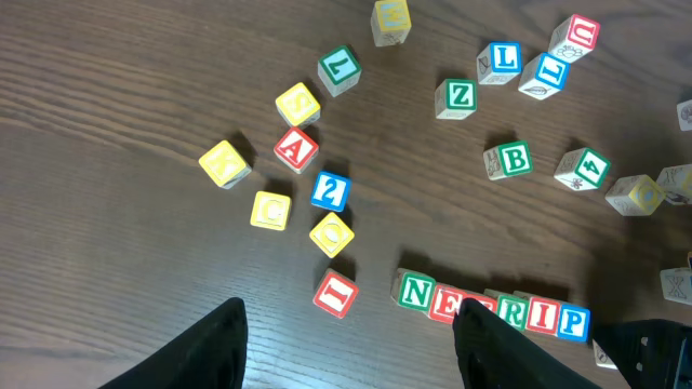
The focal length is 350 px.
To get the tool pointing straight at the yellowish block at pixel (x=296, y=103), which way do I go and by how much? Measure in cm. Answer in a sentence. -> You point straight at the yellowish block at pixel (x=296, y=103) after moving 4.6 cm left and 0.8 cm up.
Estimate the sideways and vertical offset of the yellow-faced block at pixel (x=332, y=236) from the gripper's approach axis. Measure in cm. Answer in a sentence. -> Aligning the claw with the yellow-faced block at pixel (x=332, y=236) in the tool frame takes 1.4 cm left and 9.5 cm down.
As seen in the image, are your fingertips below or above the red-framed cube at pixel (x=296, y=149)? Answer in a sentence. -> The fingertips appear below the red-framed cube at pixel (x=296, y=149) in the image.
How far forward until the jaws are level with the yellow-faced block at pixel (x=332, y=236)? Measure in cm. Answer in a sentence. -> Projected onto the approach axis, the distance from the fingertips to the yellow-faced block at pixel (x=332, y=236) comes to 18.9 cm.
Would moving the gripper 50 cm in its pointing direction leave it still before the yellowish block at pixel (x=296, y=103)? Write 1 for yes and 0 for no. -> 0
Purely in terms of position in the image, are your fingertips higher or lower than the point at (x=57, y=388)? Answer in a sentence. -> In the image, the fingertips appear higher than the point at (x=57, y=388).
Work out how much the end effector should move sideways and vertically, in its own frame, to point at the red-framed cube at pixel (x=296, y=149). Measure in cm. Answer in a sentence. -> The alignment correction needed for the red-framed cube at pixel (x=296, y=149) in the end effector's frame is 4.5 cm left and 2.8 cm down.
